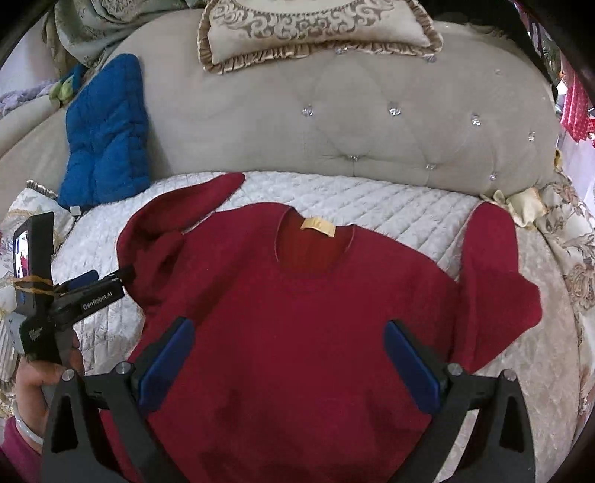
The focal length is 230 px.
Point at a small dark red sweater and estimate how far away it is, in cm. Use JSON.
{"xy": [297, 316], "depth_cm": 21.0}
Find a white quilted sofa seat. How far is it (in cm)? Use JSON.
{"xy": [372, 200], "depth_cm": 34.7}
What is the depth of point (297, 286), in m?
0.236
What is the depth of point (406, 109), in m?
0.291
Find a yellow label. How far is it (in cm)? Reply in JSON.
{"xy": [318, 226], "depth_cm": 29.9}
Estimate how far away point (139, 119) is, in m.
0.428
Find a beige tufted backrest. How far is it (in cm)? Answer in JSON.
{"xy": [334, 123], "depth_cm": 35.5}
